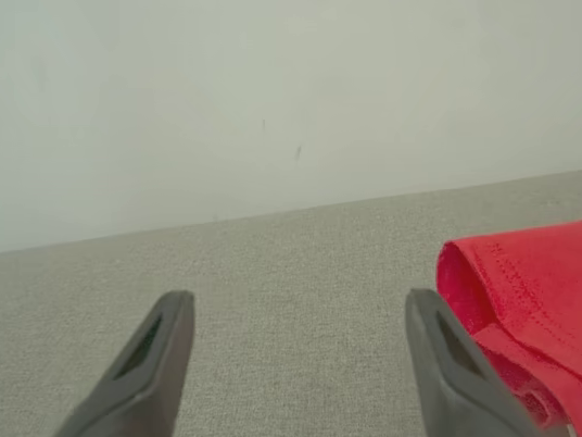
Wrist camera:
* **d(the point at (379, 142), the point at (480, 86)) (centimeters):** 12.2
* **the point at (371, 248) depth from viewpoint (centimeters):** 38.2
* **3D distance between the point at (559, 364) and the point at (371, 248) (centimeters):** 21.3
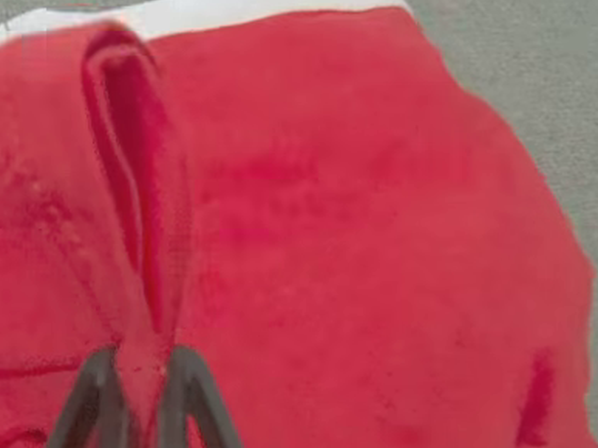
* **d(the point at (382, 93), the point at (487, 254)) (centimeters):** 5.8
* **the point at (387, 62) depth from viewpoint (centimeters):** 23.9
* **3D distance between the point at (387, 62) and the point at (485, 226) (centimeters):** 5.9
